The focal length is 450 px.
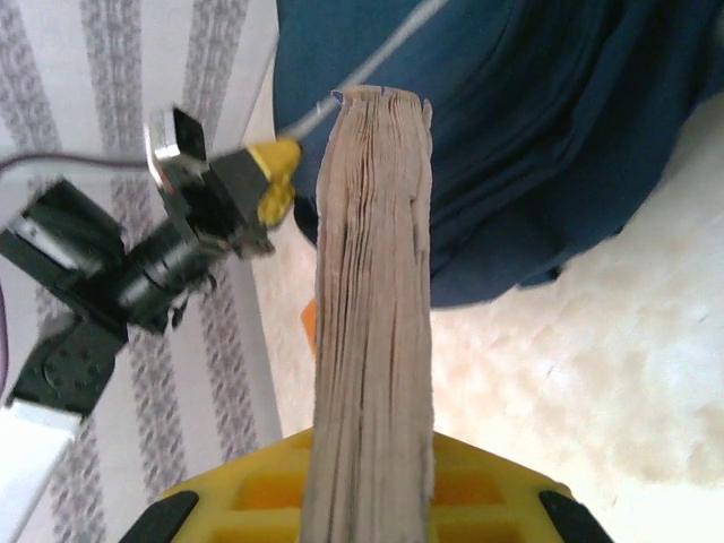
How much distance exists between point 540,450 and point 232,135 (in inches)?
31.82

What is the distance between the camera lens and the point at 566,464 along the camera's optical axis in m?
0.264

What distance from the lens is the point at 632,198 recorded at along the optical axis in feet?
0.678

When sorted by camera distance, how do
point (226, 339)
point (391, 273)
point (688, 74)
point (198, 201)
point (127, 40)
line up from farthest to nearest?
point (226, 339) > point (127, 40) > point (198, 201) > point (688, 74) > point (391, 273)

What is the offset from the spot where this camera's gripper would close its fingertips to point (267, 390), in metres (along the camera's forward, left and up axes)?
(0.792, 0.189, -0.193)

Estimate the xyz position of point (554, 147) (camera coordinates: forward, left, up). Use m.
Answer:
(0.210, -0.092, 0.061)

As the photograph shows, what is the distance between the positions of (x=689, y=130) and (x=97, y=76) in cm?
75.7

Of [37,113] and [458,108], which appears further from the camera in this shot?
[37,113]

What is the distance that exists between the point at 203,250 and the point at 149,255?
2.20 inches

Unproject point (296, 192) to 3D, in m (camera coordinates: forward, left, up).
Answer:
(0.368, 0.054, 0.069)

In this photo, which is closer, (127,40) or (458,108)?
(458,108)

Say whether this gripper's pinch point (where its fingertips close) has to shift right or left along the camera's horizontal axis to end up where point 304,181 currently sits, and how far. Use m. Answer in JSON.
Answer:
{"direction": "left", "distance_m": 0.047}

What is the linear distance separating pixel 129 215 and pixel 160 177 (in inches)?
24.33

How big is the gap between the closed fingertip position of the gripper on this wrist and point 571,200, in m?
0.181

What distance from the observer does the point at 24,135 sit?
75.0 centimetres

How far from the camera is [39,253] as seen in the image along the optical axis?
1.049 ft

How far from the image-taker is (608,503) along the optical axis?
24.2 cm

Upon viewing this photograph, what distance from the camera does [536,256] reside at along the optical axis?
23.1cm

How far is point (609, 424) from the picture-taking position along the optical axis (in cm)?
23.6

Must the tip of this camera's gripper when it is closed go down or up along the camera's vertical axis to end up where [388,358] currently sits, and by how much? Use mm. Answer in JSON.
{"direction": "up", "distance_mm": 24}

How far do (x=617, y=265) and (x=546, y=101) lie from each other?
0.292ft

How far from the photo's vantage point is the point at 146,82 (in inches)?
27.32

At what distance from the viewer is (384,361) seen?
0.063 m

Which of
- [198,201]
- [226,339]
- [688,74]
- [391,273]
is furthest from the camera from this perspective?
[226,339]

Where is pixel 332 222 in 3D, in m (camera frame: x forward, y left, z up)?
(0.072, 0.005, 0.009)

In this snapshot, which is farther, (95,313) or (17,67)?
(17,67)

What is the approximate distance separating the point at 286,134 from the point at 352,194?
303 mm
